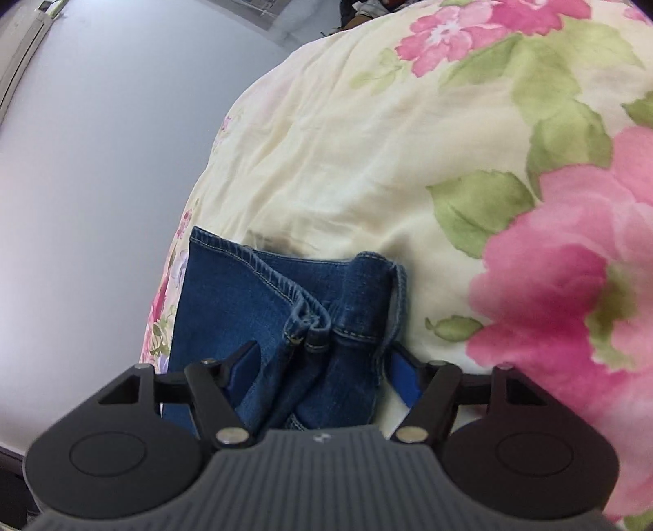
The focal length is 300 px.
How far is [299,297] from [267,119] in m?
0.306

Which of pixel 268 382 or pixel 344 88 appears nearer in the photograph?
pixel 268 382

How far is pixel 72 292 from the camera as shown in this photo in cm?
141.1

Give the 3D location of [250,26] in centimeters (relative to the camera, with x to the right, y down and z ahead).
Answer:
(-43.6, -148.6, 134.5)

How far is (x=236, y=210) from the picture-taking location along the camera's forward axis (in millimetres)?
352

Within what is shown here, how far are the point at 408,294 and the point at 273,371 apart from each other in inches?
3.02

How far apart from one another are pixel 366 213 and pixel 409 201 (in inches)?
1.19

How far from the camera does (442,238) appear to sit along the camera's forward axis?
131 millimetres

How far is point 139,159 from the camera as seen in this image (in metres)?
1.377

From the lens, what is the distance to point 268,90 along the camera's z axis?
0.403 meters

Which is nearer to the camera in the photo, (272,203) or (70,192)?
(272,203)

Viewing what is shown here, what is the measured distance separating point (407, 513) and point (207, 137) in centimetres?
180.8

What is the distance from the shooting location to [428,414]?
65 millimetres

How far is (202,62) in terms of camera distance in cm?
132.5

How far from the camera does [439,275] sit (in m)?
0.128

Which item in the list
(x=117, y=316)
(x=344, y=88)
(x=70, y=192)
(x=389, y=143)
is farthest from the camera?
(x=117, y=316)

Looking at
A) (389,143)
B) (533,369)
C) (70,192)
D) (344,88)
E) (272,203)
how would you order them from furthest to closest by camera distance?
1. (70,192)
2. (272,203)
3. (344,88)
4. (389,143)
5. (533,369)

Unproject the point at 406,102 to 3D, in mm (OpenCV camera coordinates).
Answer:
(49, -101, 156)

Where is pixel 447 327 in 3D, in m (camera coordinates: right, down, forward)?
(0.052, 0.022, 0.119)

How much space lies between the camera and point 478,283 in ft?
0.367

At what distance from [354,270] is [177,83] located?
1776mm

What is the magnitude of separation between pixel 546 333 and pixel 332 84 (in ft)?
0.874

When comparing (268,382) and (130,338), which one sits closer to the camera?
(268,382)
